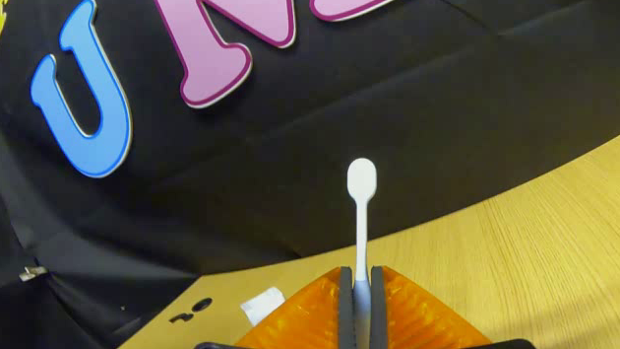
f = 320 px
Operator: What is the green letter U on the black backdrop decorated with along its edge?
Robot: The U is blue, with a pale edge.
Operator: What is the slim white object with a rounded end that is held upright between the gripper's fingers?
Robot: A white spoon-like utensil
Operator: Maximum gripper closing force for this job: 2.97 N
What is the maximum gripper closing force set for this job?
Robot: 2.97 N
Operator: the depth at the dark wall @ 514,63? No need to be exact.
Robot: approx. 268 millimeters
Operator: What is the Euclidean distance between the spot at 177,178 and the dark wall @ 514,63? No need to be exact.
Robot: approx. 507 millimeters
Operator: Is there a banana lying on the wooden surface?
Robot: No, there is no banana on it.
